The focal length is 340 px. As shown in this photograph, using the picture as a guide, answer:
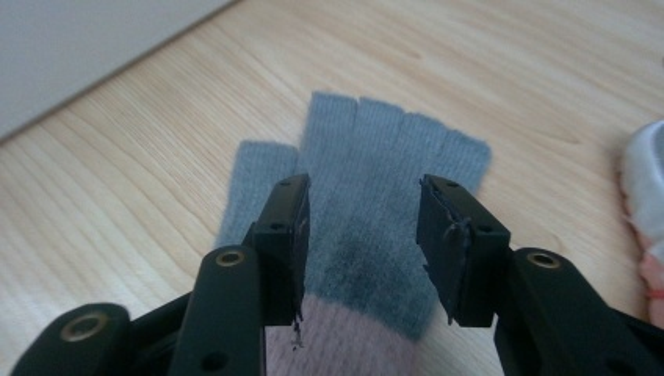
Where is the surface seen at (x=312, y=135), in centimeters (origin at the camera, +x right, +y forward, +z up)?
(-1.0, 17.3, 2.6)

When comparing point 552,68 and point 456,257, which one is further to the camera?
point 552,68

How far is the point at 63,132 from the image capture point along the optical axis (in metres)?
0.17

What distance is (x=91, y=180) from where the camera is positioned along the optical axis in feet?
0.53

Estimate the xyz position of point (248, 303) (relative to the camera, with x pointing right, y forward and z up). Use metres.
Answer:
(-0.014, 0.056, -0.019)

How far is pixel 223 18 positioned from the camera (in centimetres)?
22.1

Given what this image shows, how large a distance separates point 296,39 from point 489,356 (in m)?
0.20

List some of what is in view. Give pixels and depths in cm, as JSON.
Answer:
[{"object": "pink ribbed cuff", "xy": [348, 340], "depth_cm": 12.4}]

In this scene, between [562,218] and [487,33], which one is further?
[487,33]

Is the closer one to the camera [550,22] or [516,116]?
[516,116]

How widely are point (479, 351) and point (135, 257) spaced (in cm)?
14.4

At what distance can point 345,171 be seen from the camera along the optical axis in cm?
16.0

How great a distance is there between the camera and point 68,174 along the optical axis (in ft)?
0.53

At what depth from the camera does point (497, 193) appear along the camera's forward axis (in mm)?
163

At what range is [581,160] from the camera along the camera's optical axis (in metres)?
0.17

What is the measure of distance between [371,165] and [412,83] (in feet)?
0.22

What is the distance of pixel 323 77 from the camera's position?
197mm

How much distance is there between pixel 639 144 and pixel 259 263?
0.601 feet
